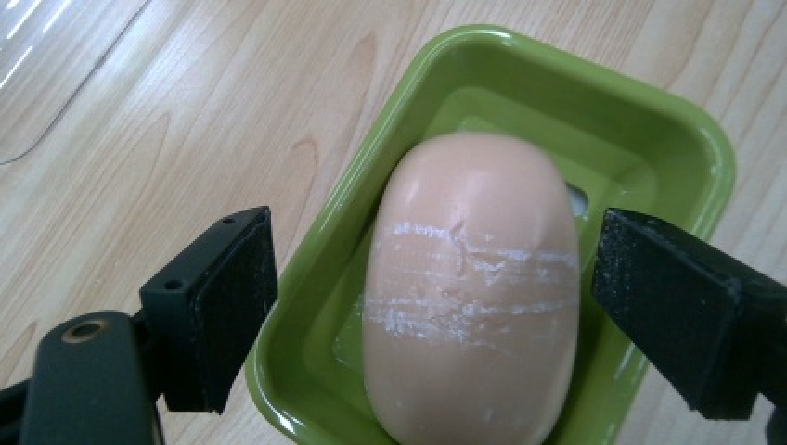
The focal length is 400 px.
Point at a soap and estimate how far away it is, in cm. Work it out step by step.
Pixel: (470, 288)
Opposite edges: (364, 289), (578, 289)
Apparent span = 578 - 364 = 214 px
Real span ~ 4.9 cm
Depth = focal length * real span / apparent span = 400 * 4.9 / 214 = 9.2 cm
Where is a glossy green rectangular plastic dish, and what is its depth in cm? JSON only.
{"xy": [637, 149], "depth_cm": 12.3}
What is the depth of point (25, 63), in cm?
18.9
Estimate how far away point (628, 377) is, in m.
0.10
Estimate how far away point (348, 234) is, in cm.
12.6
